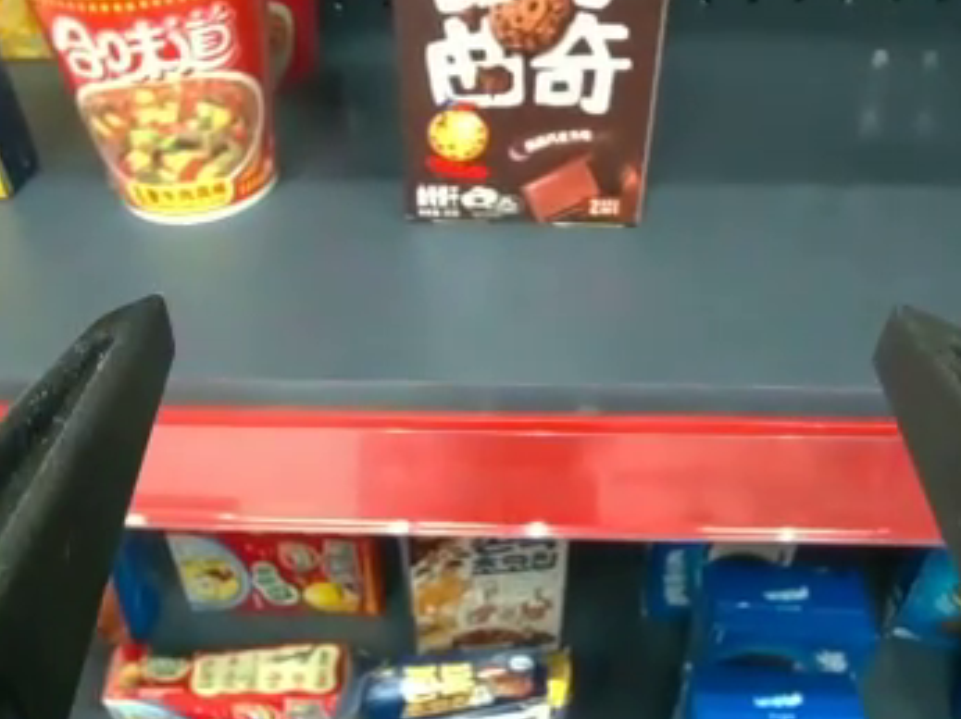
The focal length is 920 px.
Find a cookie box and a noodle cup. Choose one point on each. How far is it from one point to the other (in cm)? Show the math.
Cookie box: pixel (526, 43), depth: about 30.6 cm
Noodle cup: pixel (165, 43), depth: about 31.3 cm
Offset across the image: about 12.3 cm
Depth offset = 31.3 - 30.6 = 0.7 cm
Distance = sqrt(offset across the image^2 + depth offset^2) = sqrt(12.3^2 + 0.7^2) = 12.3 cm
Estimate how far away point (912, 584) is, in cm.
65.4
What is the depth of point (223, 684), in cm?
56.6
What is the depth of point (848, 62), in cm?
45.7
